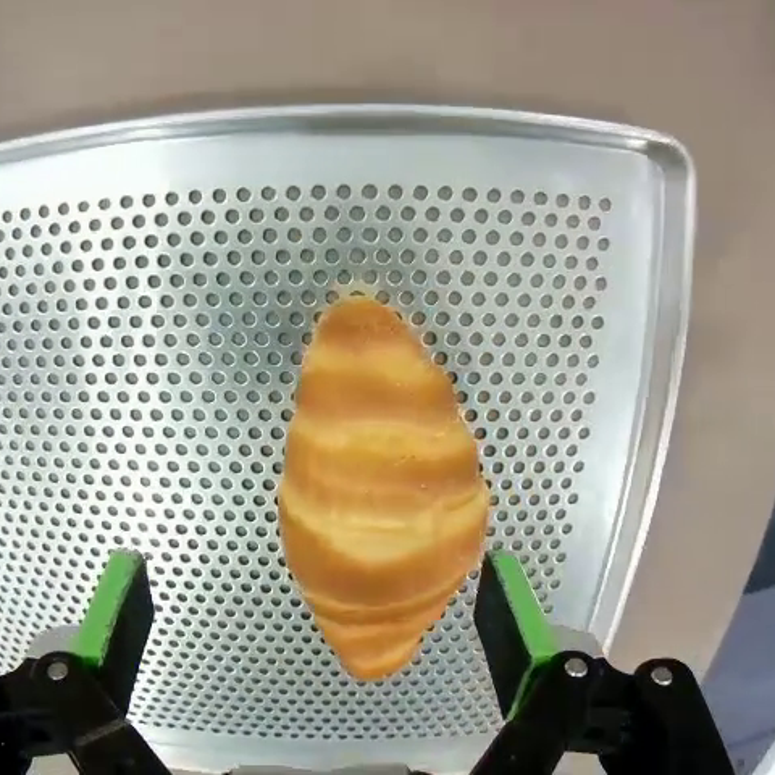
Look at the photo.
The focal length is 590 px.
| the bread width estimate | 6.5 centimetres |
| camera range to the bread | 16.7 centimetres |
